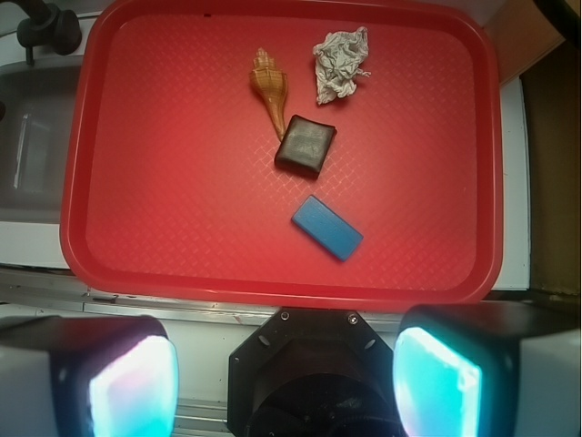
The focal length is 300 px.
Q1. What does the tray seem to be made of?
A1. The tray seems to be made of textured plastic.

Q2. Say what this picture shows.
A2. A red tray holding a shell, a crumpled piece of paper, a dark squarish object and a blue block, seen from above with a gripper at the bottom edge.

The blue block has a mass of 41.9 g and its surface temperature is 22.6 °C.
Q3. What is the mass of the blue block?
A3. The blue block has a mass of 41.9 g.

Q4. What's the straight distance from the red tray at x=183, y=274 over to the white paper at x=341, y=64? Answer in a sentence.
A4. The actual distance between the red tray at x=183, y=274 and the white paper at x=341, y=64 is close to 240 mm.

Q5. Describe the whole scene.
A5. A red tray with rounded corners sits next to a grey sink with a dark faucet, and four small items lie on it: an orange-brown shell, a crumpled whitish paper, a dark squarish object and a blue block. Parts of a black gripper with glowing, bluish fingertips show along the bottom of the view.

Q6. How far into the scene is the tan pointed seashell at x=270, y=86, counting from the camera? Answer in a sentence.
A6. From the look of it, the tan pointed seashell at x=270, y=86 is 268 mm from the camera.

